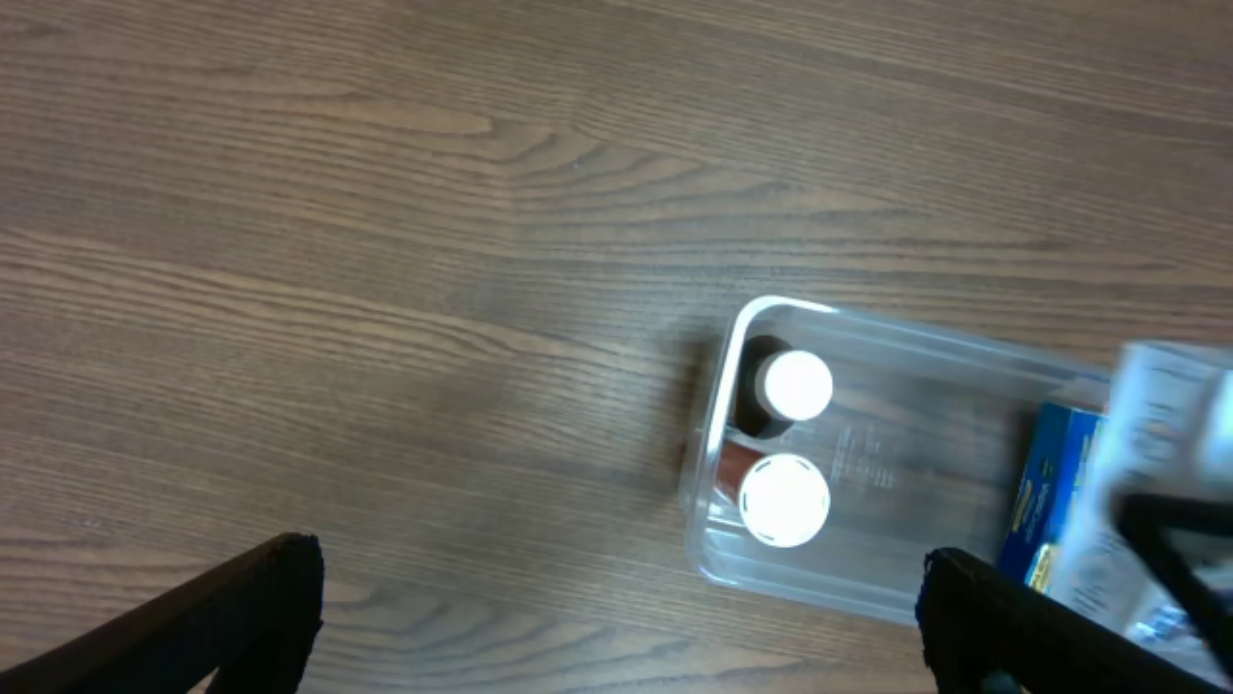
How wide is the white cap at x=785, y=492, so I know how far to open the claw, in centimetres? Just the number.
3.4
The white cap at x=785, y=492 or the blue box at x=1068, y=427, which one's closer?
white cap
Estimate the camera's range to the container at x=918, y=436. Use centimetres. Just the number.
38.5
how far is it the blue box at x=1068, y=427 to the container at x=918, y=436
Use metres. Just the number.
0.078
